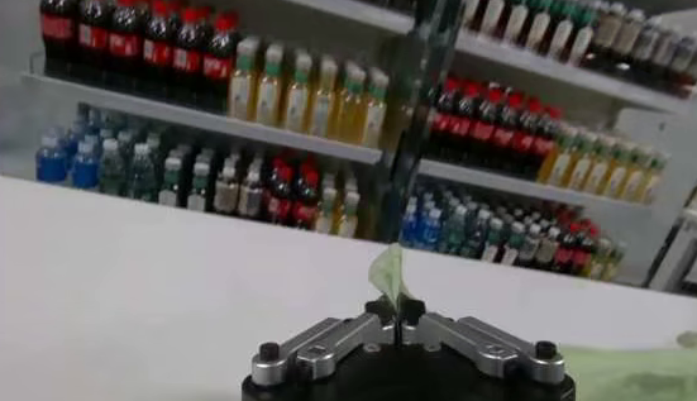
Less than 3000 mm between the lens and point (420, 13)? Yes
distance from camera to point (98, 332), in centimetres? ~28.7 cm
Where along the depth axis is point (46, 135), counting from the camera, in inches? ~42.8 in
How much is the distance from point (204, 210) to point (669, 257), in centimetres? ~249.2 cm
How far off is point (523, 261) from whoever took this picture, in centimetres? ~136.5 cm
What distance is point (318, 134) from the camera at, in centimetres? ~116.1 cm
